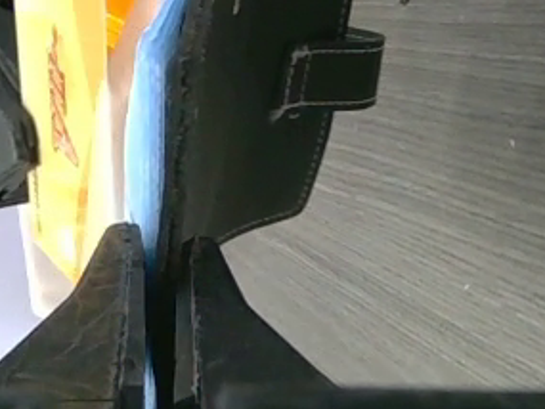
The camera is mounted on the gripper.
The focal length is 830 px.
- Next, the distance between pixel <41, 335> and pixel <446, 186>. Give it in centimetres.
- That's roughly 23.6cm.
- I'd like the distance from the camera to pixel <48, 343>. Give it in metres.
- Roughly 0.089m.
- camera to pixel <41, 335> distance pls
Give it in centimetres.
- It's roughly 9.2cm from the lens.
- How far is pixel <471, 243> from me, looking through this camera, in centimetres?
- I'd say 29.7cm.
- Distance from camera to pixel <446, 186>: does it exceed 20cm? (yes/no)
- Yes
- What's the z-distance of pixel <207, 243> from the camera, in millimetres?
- Somewhere near 129mm.
